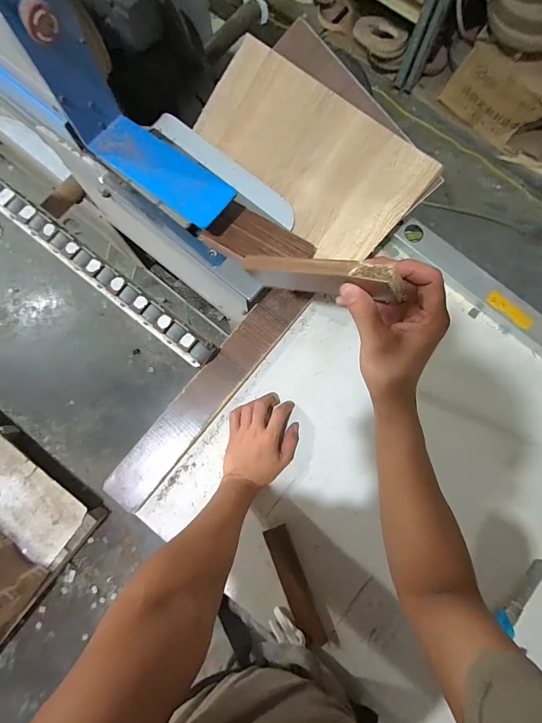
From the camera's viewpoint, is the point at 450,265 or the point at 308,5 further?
the point at 308,5

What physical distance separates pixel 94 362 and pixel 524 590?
1.484 m

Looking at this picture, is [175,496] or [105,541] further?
[105,541]

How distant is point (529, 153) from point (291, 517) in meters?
1.809

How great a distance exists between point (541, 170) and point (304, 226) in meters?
1.514

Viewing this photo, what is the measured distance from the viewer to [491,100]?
138.4cm

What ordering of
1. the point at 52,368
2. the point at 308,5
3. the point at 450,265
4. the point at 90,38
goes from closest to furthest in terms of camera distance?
the point at 90,38 < the point at 450,265 < the point at 52,368 < the point at 308,5

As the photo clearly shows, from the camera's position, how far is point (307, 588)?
1.745 ft

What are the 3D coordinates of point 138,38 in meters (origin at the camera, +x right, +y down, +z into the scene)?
(-0.201, -0.491, 0.523)

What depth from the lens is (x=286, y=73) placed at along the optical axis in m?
0.552

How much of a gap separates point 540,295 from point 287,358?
5.046 ft

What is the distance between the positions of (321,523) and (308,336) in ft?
1.020

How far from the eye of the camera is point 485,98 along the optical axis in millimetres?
1394

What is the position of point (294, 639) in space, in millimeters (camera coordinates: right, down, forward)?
(35, 411, 507)

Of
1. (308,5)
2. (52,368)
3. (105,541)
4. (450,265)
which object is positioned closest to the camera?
(450,265)

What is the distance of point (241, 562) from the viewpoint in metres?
0.547

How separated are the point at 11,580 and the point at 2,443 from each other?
44.9 cm

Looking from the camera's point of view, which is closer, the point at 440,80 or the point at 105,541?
the point at 105,541

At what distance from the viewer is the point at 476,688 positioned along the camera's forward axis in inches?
10.35

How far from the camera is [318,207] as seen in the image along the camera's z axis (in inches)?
22.53

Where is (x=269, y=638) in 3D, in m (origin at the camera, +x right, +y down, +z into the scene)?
(-0.003, 0.422, 0.523)

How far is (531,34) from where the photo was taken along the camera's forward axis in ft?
3.953

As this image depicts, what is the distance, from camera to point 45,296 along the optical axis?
4.742 ft
